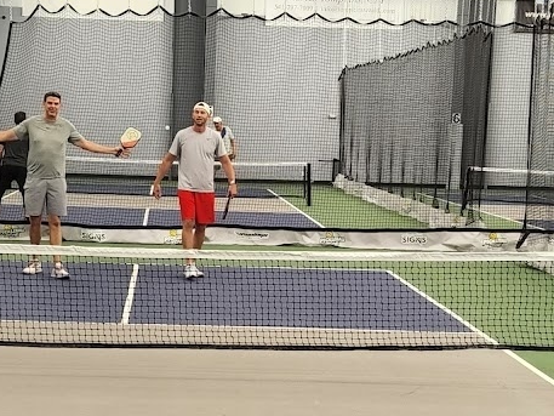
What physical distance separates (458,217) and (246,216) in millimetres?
3525

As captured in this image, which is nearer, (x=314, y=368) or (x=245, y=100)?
(x=314, y=368)

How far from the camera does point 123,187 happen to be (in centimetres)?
2414

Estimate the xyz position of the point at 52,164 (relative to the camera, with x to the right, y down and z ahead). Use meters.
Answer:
(-2.26, -0.44, 10.70)

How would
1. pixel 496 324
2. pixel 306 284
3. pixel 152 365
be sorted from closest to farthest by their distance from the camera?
pixel 152 365 → pixel 496 324 → pixel 306 284

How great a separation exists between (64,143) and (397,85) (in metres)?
12.8

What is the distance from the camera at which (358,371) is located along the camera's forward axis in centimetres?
750

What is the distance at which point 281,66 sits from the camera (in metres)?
29.4

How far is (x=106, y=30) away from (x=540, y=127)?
11.5 metres

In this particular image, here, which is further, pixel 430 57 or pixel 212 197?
pixel 430 57

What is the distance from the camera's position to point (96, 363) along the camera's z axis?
7.40m

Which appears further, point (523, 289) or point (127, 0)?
point (127, 0)

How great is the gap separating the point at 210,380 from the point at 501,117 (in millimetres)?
23160

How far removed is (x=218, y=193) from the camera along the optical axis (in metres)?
23.0

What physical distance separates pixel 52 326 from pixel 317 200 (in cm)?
1500

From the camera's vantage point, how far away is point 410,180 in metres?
23.3

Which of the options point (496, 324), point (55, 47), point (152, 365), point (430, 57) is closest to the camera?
point (152, 365)

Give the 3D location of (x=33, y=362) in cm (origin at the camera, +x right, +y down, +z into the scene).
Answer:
(-170, 107, 736)

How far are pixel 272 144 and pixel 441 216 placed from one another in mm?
12584

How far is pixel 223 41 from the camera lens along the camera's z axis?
29.1m

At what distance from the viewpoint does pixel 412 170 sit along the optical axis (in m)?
23.0

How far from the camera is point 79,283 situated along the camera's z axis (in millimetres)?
11035

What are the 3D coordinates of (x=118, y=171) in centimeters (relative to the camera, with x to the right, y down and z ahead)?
(-425, -97, 2853)
